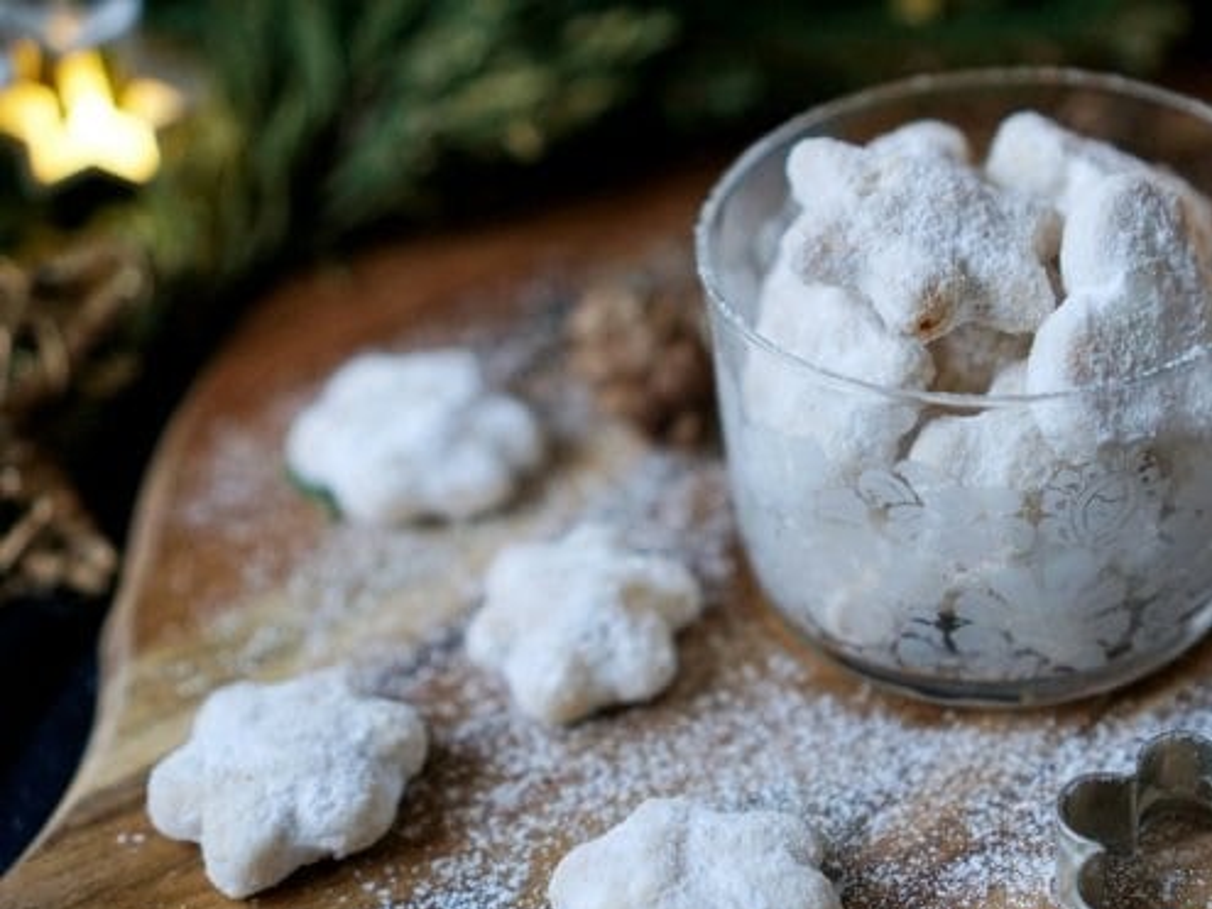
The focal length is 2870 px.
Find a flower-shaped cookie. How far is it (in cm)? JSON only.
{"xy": [285, 777], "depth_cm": 40.3}
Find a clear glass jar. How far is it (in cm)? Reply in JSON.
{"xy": [1007, 486], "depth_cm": 38.9}
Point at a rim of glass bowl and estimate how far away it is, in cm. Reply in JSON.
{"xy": [970, 82], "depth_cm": 46.4}
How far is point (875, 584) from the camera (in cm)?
41.0
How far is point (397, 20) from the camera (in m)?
0.507
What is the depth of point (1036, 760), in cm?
41.6
